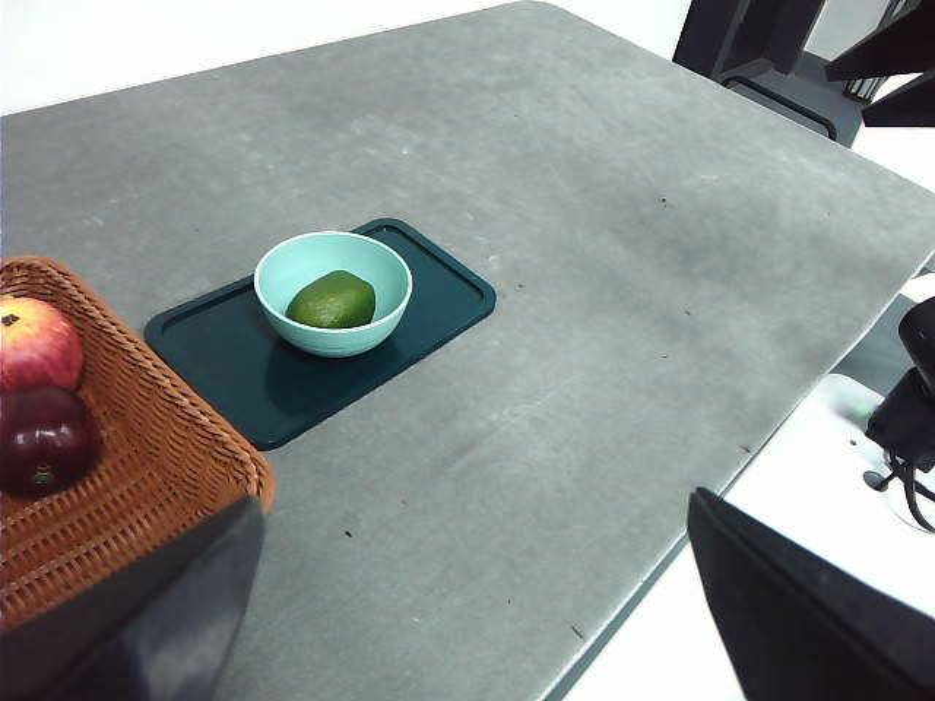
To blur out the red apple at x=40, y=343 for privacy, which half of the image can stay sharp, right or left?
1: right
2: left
1: right
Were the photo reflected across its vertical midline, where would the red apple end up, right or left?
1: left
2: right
2: right
